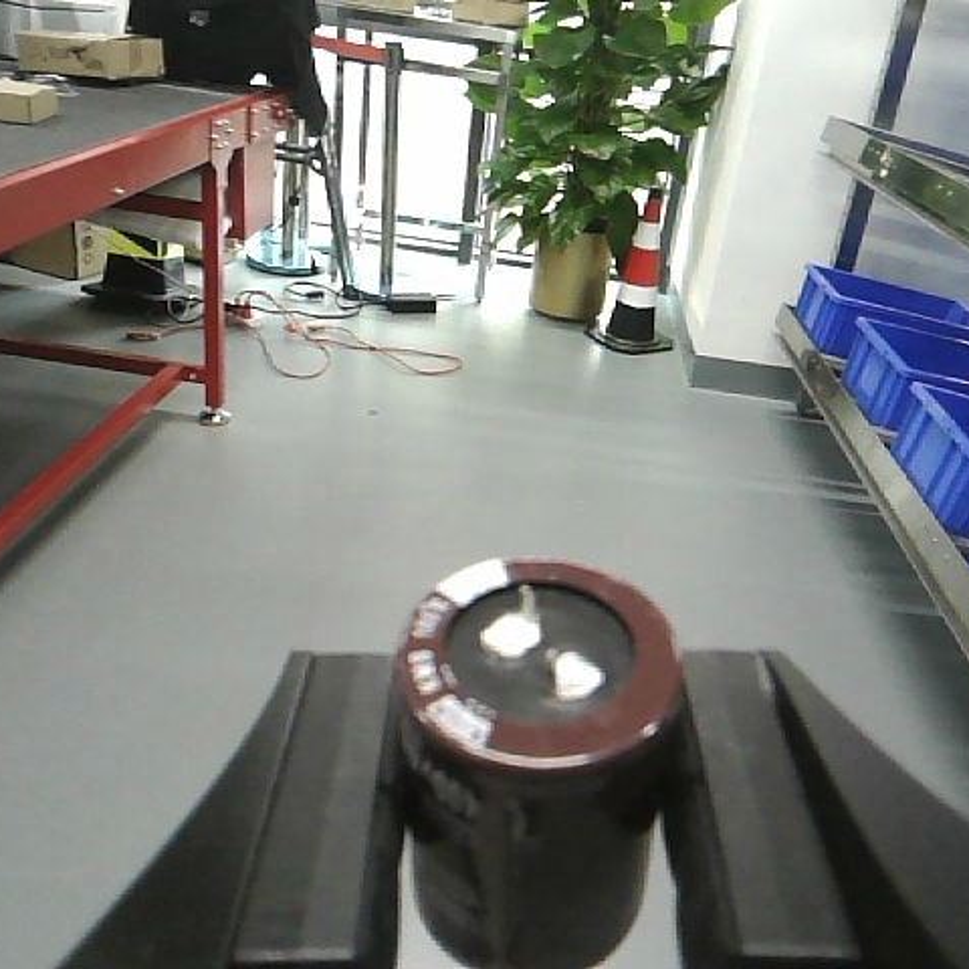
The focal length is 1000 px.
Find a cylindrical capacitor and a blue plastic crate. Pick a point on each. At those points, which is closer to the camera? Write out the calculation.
Cylindrical capacitor: at (542, 675), depth ≈ 10.1 cm
Blue plastic crate: at (959, 445), depth ≈ 172.0 cm
Compare the depths: 10.1 < 172.0
Closer: cylindrical capacitor
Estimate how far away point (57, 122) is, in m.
1.89
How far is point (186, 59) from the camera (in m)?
2.50
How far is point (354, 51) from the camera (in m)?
3.14
